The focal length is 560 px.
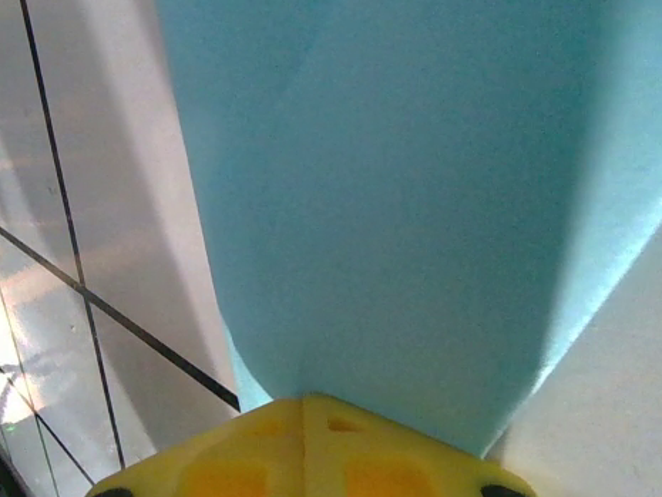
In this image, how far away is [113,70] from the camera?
105 millimetres

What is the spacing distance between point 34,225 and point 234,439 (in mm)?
128

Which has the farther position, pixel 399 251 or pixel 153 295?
pixel 153 295

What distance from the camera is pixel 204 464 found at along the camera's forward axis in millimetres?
71

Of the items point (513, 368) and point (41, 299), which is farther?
point (41, 299)

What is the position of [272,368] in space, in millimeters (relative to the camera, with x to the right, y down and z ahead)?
(-10, 21, 100)

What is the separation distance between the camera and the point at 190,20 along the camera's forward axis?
0.084 meters

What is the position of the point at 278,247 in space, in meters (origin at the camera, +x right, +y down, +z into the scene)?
(-0.008, 0.000, 0.087)

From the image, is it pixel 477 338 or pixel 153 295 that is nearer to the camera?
pixel 477 338

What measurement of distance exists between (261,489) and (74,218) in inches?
4.01

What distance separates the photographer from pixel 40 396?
24.1 centimetres

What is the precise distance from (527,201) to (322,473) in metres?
0.039

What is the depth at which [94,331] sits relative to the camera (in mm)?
163

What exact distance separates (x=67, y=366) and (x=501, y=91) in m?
0.186

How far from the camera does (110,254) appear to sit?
13.5cm

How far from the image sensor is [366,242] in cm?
7.4

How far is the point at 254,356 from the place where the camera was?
10.3 centimetres

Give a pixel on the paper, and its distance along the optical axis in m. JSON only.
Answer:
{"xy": [405, 128], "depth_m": 0.064}
